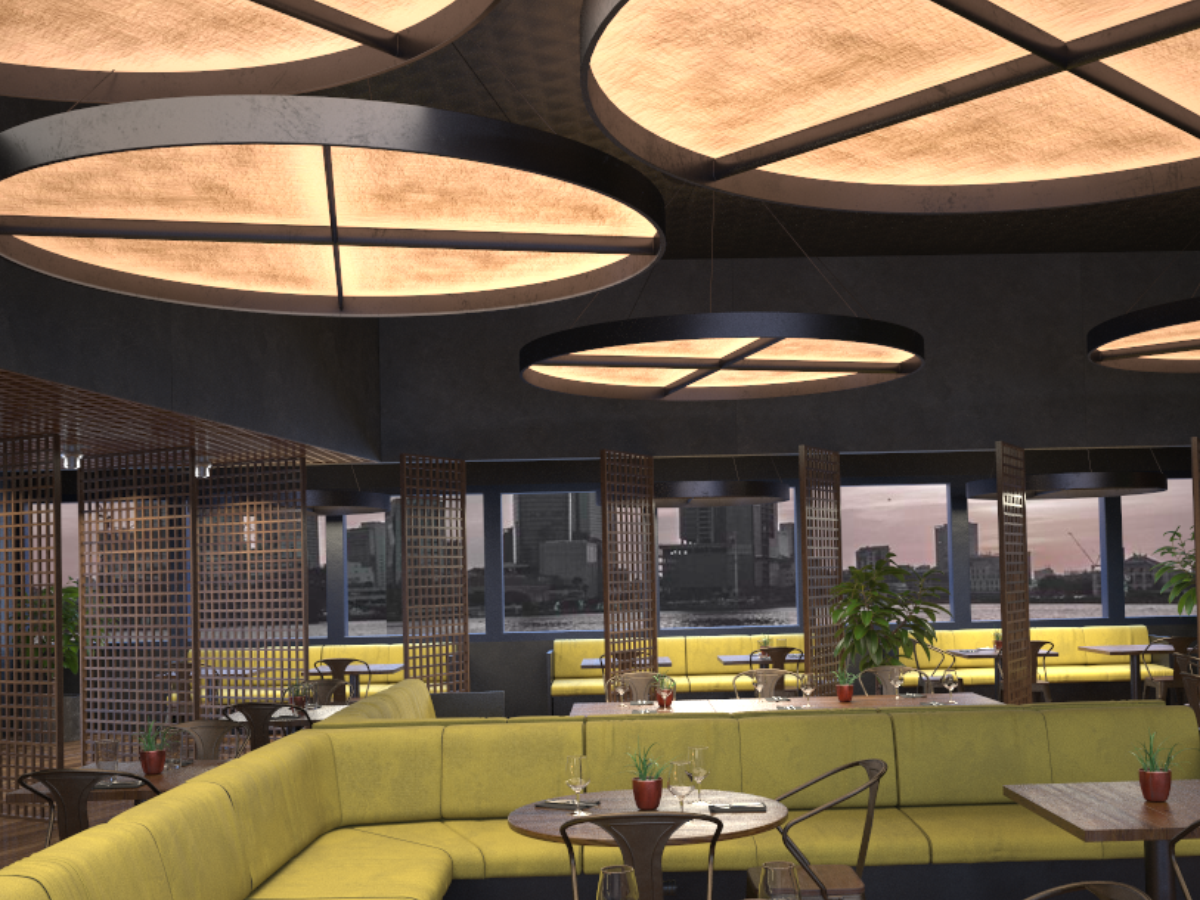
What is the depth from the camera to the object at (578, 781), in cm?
471.9
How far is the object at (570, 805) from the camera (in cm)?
488.8
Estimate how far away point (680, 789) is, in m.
4.460
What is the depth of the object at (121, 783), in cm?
563.3
